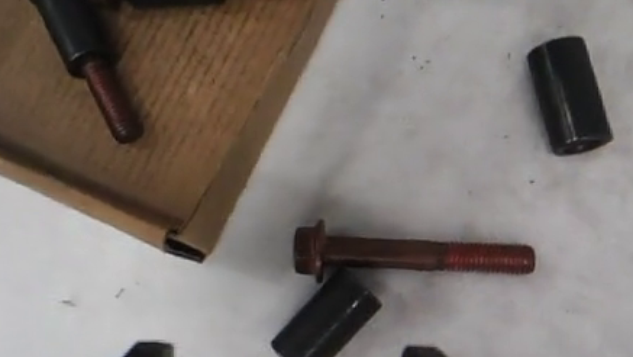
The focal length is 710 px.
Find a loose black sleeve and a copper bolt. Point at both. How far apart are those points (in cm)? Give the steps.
Loose black sleeve: pixel (323, 324), depth ≈ 22.0 cm
Copper bolt: pixel (410, 254), depth ≈ 22.6 cm
Difference across the image ≈ 3.5 cm
Depth difference = 22.6 - 22.0 = 0.6 cm
Straight-line distance = √(difference across the image² + depth difference²) = √(3.5² + 0.6²) = 3.6 cm
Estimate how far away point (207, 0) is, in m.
0.26
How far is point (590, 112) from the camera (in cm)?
21.8
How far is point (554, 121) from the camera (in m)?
0.22
